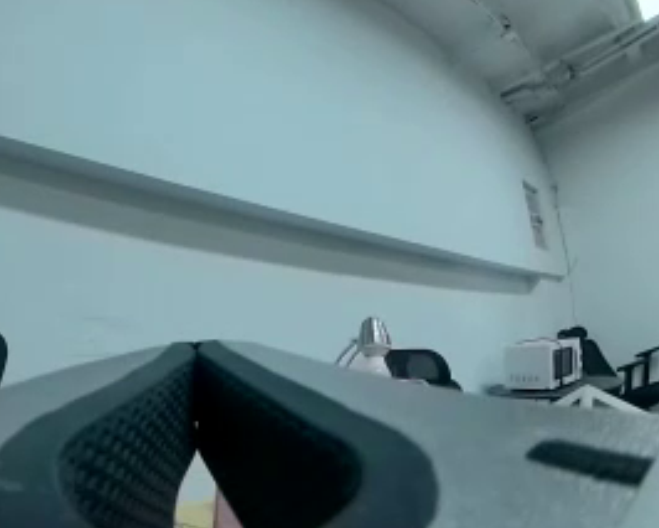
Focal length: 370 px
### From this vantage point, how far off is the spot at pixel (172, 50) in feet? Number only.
3.4

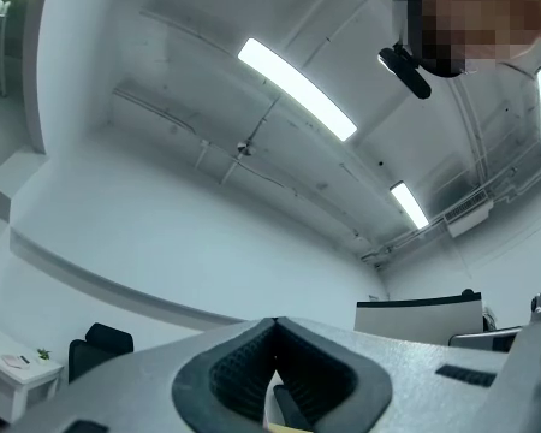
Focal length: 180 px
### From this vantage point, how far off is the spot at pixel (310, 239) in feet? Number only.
9.6

